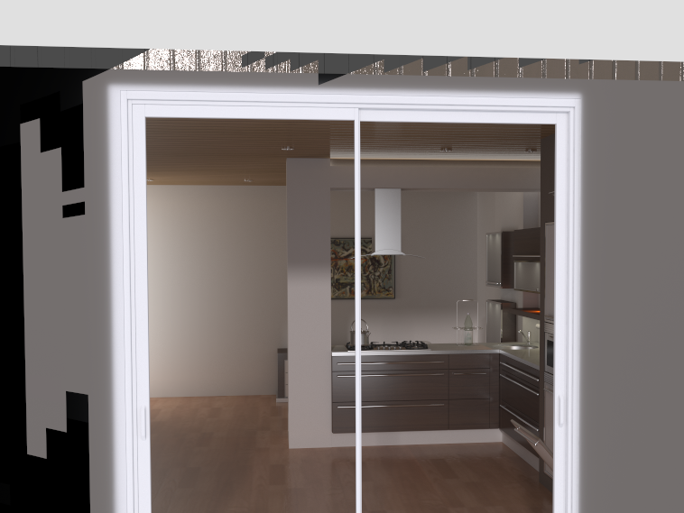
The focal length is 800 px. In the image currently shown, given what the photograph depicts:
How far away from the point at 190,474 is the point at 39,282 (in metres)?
3.17

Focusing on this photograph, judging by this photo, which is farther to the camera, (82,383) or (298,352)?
(298,352)

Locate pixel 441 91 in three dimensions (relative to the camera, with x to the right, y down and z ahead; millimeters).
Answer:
(501, -829, 4042)

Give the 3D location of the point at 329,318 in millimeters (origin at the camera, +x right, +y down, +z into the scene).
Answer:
(-113, 581, 7454)

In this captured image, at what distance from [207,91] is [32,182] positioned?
0.94 meters

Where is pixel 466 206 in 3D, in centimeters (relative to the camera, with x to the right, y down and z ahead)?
(164, -65, 1055)

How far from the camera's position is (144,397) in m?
3.95

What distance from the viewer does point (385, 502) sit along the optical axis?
575 cm

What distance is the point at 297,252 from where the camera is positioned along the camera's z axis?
7.43 m

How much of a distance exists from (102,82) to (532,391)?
4.17 meters

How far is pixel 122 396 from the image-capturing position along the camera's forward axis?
3912 millimetres

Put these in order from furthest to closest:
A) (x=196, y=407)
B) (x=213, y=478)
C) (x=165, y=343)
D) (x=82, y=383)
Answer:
(x=165, y=343) > (x=196, y=407) > (x=213, y=478) > (x=82, y=383)

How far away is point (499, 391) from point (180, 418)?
3.57m

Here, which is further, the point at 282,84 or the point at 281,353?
the point at 281,353

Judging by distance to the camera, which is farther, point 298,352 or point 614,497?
point 298,352

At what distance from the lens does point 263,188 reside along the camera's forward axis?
10.3m

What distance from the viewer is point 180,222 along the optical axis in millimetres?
10240

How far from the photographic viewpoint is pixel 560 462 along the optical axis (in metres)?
4.16

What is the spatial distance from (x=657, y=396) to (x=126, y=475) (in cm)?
274

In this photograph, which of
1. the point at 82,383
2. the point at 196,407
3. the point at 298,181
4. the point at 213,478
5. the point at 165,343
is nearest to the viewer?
the point at 82,383

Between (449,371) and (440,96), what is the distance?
12.9 feet

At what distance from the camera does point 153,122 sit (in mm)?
5444

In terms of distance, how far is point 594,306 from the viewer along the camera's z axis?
411cm
